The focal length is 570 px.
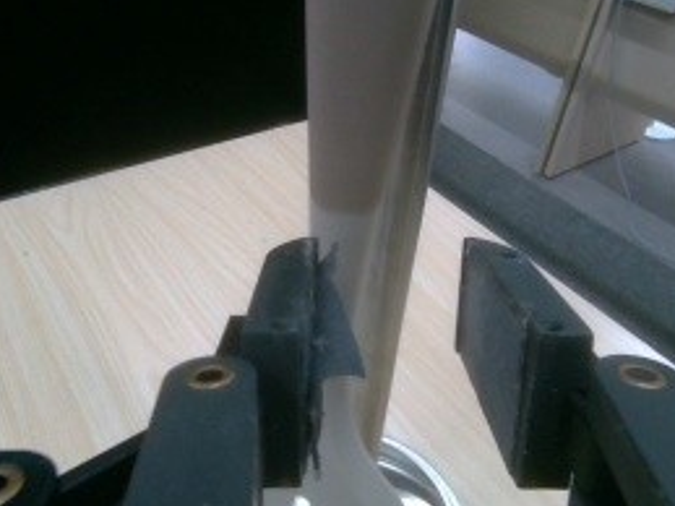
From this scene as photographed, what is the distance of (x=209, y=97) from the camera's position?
67.0 centimetres

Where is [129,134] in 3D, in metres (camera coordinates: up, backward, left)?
(0.134, -0.637, 0.236)

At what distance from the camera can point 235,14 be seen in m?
0.636

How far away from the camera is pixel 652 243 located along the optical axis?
169.5 cm

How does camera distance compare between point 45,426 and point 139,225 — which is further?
point 139,225

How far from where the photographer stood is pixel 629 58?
1.545m

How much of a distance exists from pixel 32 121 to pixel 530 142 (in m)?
1.841

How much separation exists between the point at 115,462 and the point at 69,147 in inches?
24.28

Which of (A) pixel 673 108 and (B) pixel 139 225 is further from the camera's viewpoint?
(A) pixel 673 108

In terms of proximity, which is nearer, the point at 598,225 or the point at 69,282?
the point at 69,282

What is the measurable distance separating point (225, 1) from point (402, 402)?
1.550 ft

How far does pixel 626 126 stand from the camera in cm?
197.7

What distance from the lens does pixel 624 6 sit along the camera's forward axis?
4.911ft

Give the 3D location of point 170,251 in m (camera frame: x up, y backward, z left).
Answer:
(0.001, -0.519, 0.153)

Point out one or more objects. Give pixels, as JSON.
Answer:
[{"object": "beige-handled slotted metal spatula", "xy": [360, 129]}]

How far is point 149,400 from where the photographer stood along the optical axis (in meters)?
0.401

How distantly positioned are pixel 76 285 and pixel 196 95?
28.3 centimetres

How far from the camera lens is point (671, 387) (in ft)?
0.224
